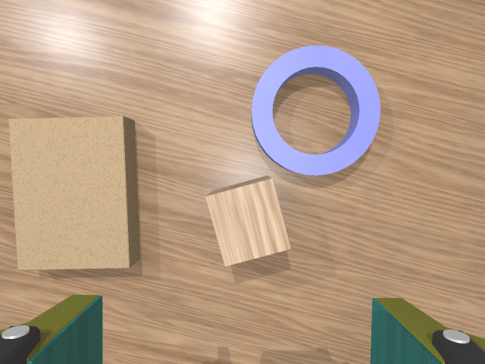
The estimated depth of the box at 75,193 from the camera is 29.0cm.
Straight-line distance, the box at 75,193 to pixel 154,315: 14.0cm.
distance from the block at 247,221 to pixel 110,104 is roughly 17.6cm
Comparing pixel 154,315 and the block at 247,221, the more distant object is pixel 154,315.
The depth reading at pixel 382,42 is 31.2cm.
